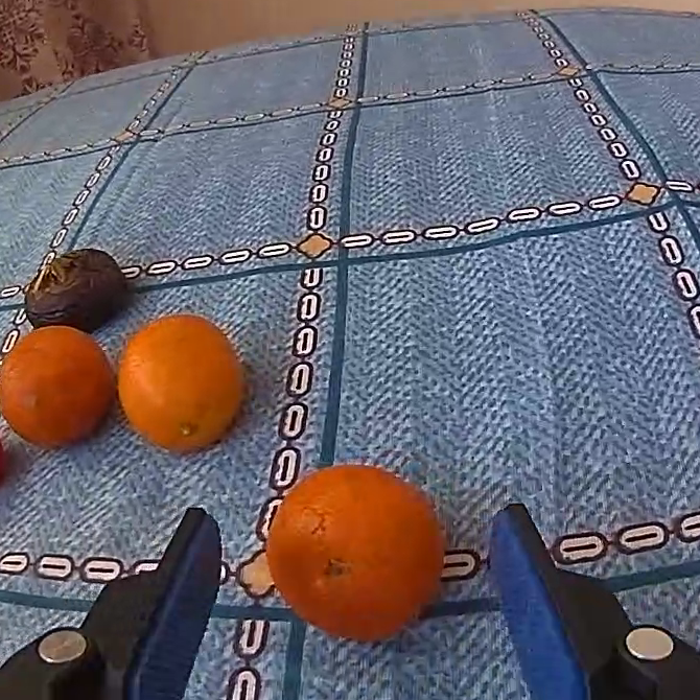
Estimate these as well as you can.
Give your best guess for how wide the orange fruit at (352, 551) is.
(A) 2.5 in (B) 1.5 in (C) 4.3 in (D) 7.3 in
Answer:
B
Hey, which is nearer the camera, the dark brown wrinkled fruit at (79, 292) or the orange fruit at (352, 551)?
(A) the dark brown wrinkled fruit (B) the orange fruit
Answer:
B
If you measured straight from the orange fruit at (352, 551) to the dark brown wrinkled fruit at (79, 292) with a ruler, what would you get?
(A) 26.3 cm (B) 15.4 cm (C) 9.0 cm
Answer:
B
